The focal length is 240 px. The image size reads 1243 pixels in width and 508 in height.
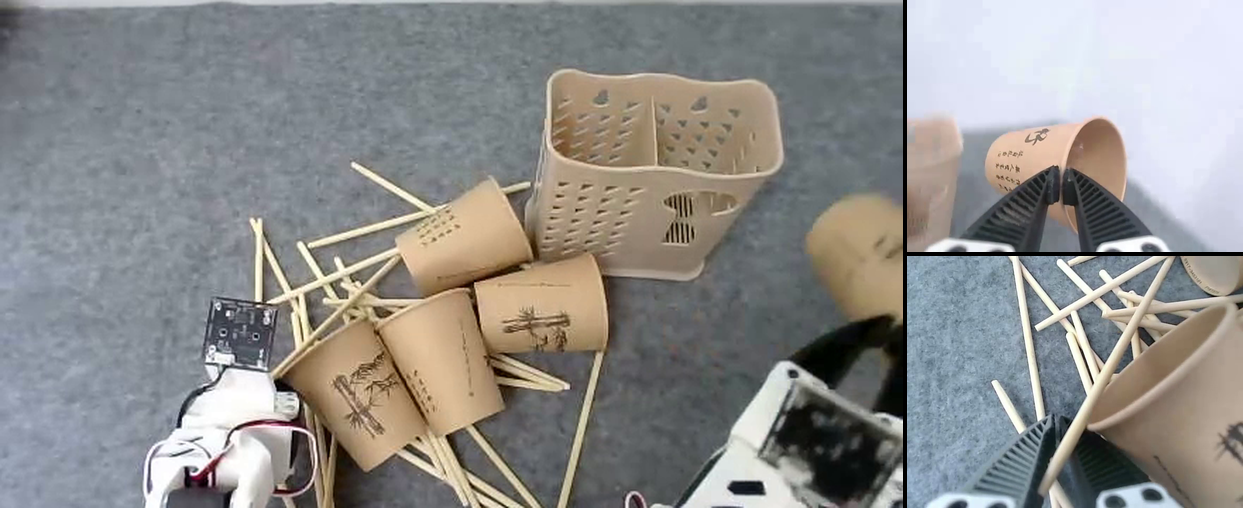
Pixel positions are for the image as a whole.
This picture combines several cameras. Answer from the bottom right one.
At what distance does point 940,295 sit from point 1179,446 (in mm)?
195

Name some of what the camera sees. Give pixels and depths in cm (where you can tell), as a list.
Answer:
- cup [1180,398]: 7.3 cm
- chopstick [1117,356]

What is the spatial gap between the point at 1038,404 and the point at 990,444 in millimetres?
40

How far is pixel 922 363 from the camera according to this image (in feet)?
0.559

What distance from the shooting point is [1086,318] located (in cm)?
17.2

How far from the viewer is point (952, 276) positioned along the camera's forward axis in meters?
0.188

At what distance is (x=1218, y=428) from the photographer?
7.2cm

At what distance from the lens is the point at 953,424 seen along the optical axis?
0.158 m

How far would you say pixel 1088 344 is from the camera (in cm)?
16.0

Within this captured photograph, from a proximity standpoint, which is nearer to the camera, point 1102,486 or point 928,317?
point 1102,486

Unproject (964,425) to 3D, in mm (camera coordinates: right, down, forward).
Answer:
(-72, 28, 157)

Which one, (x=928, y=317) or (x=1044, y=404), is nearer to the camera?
(x=1044, y=404)

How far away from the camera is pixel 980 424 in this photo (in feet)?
0.513

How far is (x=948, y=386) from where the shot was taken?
0.164 metres

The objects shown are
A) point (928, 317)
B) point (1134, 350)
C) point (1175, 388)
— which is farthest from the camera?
point (928, 317)

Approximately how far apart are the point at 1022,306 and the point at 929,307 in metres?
0.073

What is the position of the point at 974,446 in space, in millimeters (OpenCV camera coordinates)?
(-64, 41, 153)

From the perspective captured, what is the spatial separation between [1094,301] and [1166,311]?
51 mm
